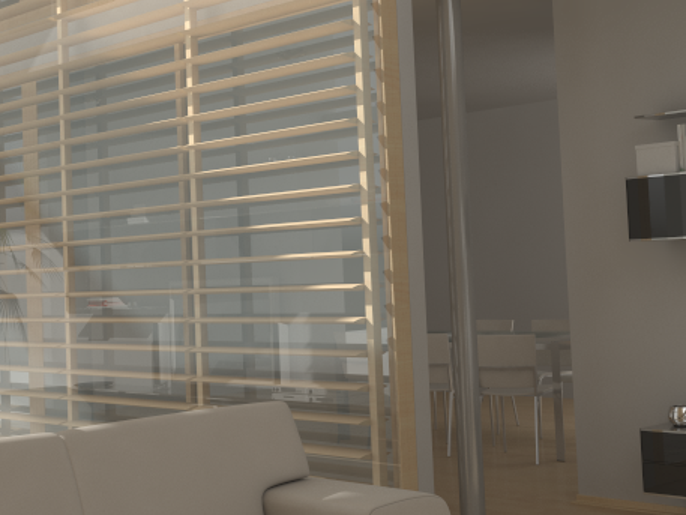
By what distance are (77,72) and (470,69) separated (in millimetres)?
5125

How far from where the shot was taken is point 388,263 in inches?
241

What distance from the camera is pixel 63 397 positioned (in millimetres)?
5059

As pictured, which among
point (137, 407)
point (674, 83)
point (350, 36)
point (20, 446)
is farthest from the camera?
point (674, 83)

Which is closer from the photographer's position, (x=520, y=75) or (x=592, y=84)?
(x=592, y=84)

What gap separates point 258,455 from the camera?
4538 millimetres

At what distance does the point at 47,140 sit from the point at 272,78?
1107mm

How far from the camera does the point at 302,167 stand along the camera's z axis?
5824 millimetres

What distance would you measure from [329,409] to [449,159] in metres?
1.36

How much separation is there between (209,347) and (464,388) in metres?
1.46

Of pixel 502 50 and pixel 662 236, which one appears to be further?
pixel 502 50

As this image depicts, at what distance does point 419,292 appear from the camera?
625 cm

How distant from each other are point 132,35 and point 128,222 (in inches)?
29.3

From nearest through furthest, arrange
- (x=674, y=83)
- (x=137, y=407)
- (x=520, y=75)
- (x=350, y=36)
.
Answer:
(x=137, y=407) → (x=350, y=36) → (x=674, y=83) → (x=520, y=75)

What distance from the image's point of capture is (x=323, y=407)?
19.2 feet

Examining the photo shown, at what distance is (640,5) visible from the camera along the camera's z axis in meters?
6.59

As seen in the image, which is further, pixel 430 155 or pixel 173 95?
pixel 430 155

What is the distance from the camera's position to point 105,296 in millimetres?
5182

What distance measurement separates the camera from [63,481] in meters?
4.08

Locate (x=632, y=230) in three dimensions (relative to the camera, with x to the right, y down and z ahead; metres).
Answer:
(1.39, -0.13, 6.32)

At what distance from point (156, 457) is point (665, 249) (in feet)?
10.5

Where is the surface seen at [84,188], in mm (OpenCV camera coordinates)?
(-977, -266, 5131)

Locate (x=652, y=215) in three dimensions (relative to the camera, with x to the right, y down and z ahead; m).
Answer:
(1.46, -0.20, 6.23)
